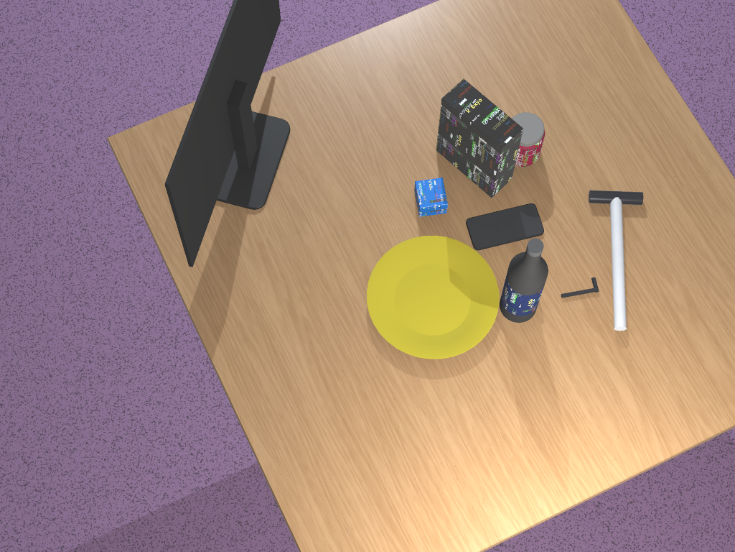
Can you tell if the jar located at (x=530, y=138) is more than 1.6 m away from the camera? (yes/no) -> yes
If you stretched a string from the monitor located at (x=227, y=129) straight to the phone located at (x=504, y=226), how long would it be? No need to be exact. -> 0.6 m
Camera-to-box located at (x=478, y=138) range? No need to be exact. -> 2.7 m
Identify whichever of the point at (x=529, y=342) and the point at (x=212, y=39) lies farther from the camera. -> the point at (x=212, y=39)
